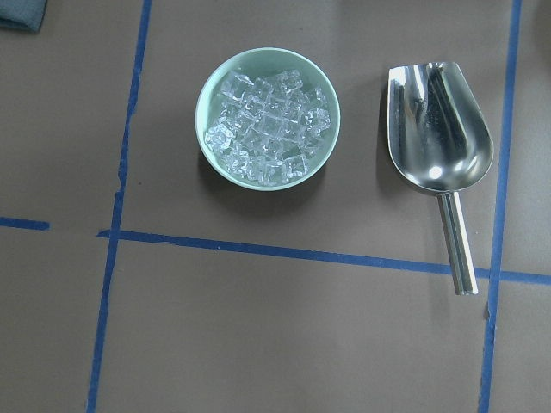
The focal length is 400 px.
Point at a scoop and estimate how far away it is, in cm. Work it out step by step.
Position in the image: (441, 145)
Endpoints: (417, 188), (492, 156)
Span in pixels = sqrt((492 - 417)**2 + (188 - 156)**2) = 82 px
Real span ~ 7.7 cm
Distance from the camera = focal length * real span / span in pixels = 400 * 7.7 / 82 = 37.6 cm
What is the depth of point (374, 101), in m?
0.425
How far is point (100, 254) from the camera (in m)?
0.424
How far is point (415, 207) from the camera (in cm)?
41.7
